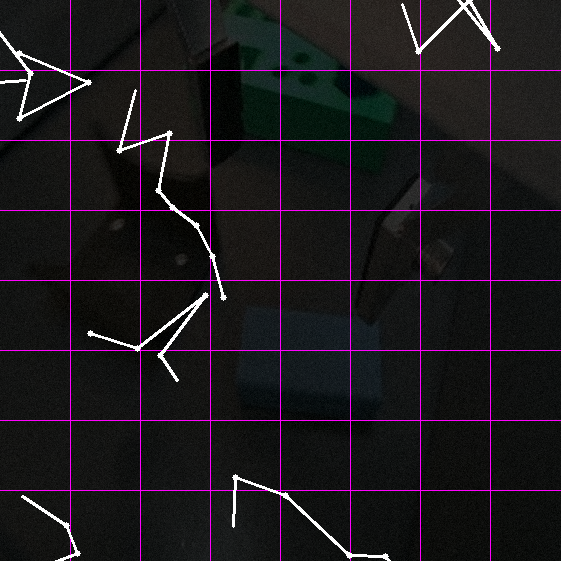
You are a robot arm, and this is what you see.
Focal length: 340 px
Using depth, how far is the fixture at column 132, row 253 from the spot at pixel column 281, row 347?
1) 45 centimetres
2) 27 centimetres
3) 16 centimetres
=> 3
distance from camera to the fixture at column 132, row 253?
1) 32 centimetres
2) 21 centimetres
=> 1
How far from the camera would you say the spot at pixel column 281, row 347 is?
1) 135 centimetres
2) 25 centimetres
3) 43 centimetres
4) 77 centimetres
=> 2
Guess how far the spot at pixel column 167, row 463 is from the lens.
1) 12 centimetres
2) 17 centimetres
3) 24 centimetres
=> 3
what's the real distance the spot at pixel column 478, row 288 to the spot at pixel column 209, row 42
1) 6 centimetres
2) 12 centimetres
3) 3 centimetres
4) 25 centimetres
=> 4
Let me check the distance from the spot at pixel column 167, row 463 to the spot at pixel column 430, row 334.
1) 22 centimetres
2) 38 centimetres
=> 1
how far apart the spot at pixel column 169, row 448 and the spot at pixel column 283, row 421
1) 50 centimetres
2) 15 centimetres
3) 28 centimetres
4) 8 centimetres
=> 4
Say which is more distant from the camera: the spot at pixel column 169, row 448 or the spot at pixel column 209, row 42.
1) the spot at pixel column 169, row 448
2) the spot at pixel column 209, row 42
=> 1
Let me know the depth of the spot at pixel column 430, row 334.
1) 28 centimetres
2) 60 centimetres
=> 1
